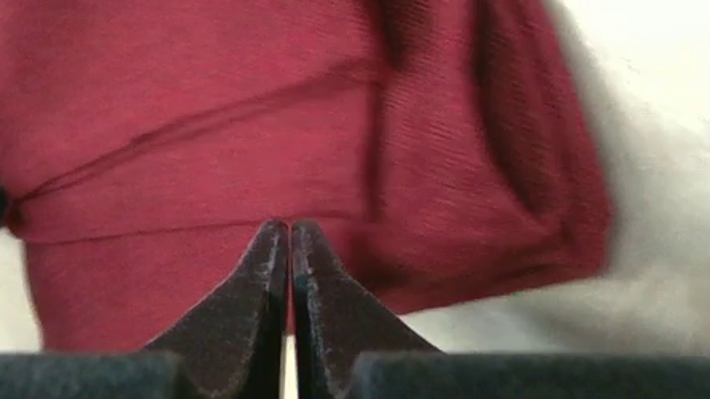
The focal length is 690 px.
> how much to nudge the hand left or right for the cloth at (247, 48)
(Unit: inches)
Left by 0.4 inches.
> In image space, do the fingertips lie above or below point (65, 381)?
Above.
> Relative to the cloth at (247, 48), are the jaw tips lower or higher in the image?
Lower.
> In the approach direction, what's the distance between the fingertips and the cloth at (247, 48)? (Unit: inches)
1.7 inches.
